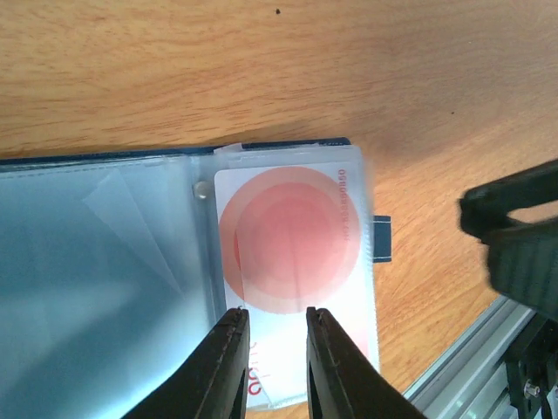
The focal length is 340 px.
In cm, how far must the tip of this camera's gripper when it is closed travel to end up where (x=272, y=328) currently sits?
3.0

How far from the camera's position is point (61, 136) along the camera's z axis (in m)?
0.099

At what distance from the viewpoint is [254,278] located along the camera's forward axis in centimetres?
12.0

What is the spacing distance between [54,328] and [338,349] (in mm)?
80

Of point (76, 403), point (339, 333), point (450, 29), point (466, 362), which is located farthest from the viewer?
point (466, 362)

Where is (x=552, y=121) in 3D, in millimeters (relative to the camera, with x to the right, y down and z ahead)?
(267, -82, 326)

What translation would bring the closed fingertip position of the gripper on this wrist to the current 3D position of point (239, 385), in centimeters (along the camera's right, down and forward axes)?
(-1.0, 1.4, -0.5)

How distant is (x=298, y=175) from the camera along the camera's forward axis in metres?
0.125

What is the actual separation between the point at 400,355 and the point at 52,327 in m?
0.179

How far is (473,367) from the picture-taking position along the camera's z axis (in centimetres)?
25.2

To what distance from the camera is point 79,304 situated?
0.098m

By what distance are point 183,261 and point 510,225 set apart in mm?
108

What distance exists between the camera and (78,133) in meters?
0.101

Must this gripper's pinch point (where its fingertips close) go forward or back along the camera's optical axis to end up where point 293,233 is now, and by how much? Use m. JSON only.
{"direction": "forward", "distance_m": 0.028}

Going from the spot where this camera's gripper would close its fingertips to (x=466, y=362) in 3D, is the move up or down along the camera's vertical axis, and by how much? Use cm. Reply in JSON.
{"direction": "down", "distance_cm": 8.2}

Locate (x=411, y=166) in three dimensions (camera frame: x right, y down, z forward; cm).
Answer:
(7.9, -2.4, 19.8)

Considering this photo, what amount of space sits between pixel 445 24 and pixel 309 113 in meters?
0.133

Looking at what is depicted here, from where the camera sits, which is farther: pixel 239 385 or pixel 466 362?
pixel 466 362

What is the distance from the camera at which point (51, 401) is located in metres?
0.095

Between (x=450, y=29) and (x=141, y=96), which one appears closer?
(x=141, y=96)

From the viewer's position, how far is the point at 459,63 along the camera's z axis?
22.5 cm

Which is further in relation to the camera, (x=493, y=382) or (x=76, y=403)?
(x=493, y=382)

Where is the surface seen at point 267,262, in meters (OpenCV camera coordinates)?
(-0.003, 0.020, 0.121)

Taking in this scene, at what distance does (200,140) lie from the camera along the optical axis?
12.4 centimetres

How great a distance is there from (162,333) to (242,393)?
0.115ft

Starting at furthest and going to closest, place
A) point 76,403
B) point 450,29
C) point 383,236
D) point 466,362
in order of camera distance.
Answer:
point 466,362, point 450,29, point 383,236, point 76,403

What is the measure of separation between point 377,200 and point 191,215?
106 millimetres
